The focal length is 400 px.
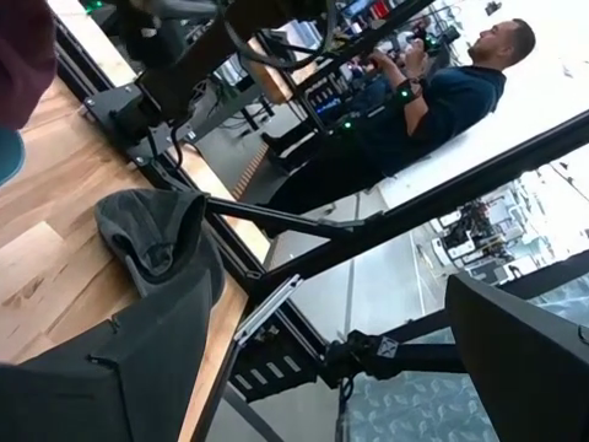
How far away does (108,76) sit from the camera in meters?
0.70

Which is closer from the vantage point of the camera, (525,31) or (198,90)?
(198,90)

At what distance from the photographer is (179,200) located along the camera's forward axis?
63.8cm

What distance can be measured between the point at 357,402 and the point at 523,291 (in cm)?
124.9

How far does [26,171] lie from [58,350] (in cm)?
52.6

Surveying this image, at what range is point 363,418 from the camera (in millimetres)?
2396

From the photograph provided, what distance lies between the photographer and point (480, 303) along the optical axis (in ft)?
0.29

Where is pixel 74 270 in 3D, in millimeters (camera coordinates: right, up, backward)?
(-267, -60, -486)

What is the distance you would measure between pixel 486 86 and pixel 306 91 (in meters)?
0.73

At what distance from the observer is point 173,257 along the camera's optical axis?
605 mm

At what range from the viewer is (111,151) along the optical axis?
0.63 metres

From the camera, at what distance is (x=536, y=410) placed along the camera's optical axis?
0.237 feet

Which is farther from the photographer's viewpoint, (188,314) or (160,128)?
(160,128)

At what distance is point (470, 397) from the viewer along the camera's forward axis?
6.989 ft

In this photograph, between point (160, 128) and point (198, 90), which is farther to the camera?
point (160, 128)

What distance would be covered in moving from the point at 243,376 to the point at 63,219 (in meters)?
0.50

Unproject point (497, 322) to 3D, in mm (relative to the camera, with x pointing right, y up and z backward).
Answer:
(43, -22, -83)

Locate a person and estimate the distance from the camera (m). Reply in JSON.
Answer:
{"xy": [426, 103], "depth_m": 1.605}
